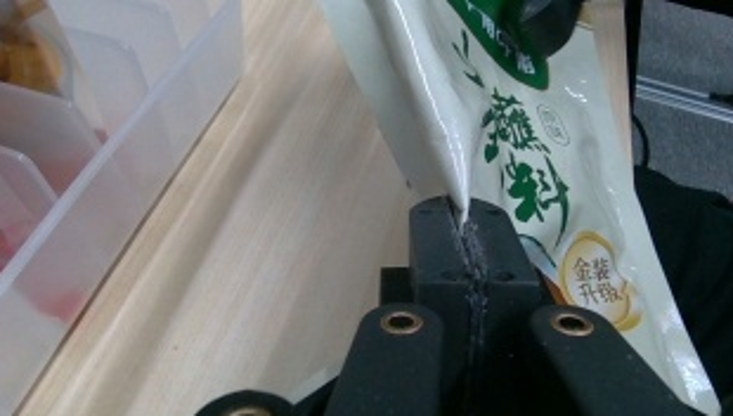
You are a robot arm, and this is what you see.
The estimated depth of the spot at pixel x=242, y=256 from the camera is 203 mm.
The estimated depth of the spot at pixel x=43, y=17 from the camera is 158 mm.
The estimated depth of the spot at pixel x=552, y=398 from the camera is 62 mm.
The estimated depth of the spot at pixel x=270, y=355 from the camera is 179 mm.
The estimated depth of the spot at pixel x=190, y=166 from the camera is 230 mm.
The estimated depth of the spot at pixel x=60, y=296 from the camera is 163 mm.
